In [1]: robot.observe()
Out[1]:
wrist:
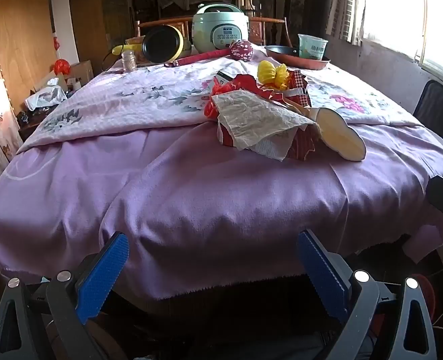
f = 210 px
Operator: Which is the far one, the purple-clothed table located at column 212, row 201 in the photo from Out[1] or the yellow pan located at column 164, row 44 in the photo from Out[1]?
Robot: yellow pan
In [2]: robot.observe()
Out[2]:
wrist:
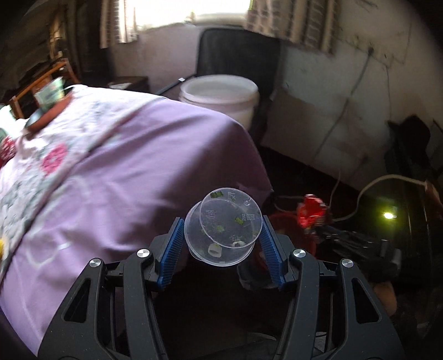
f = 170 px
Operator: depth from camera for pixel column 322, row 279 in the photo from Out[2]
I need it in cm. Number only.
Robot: 6.1
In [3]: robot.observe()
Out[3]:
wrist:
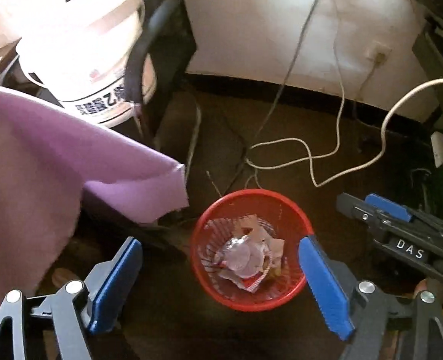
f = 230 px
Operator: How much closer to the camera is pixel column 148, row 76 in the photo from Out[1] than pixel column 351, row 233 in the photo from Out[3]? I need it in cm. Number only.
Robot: 25.5
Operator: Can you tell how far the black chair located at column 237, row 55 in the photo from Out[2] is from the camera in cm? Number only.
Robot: 66.7
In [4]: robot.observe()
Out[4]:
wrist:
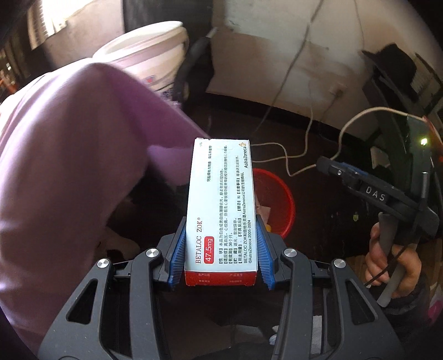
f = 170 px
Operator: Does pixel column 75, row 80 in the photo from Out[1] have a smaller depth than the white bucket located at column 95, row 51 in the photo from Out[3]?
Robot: No.
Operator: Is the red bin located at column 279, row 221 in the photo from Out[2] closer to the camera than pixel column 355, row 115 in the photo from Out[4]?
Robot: Yes.
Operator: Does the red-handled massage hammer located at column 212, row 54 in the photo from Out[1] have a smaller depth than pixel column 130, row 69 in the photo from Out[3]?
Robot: No.
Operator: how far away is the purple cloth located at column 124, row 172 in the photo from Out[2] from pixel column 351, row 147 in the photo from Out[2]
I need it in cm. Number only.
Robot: 112.4
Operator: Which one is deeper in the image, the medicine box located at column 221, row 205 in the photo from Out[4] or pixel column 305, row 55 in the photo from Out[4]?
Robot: pixel column 305, row 55 in the photo from Out[4]
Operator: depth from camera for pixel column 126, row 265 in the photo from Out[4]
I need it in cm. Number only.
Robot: 7.1
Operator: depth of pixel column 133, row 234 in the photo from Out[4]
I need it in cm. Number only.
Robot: 75.2
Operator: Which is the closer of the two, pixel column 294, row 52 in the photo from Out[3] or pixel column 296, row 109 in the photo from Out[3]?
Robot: pixel column 294, row 52 in the photo from Out[3]
